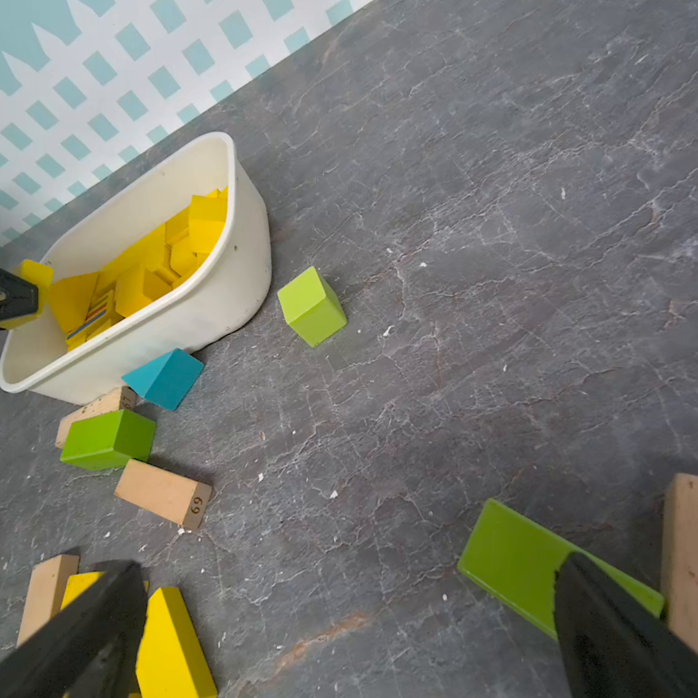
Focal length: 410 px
(1) To pick up the green block at (x=311, y=305), how wide is it across in m? Round it. Answer in a sentence.
Solution: The width of the green block at (x=311, y=305) is 0.03 meters.
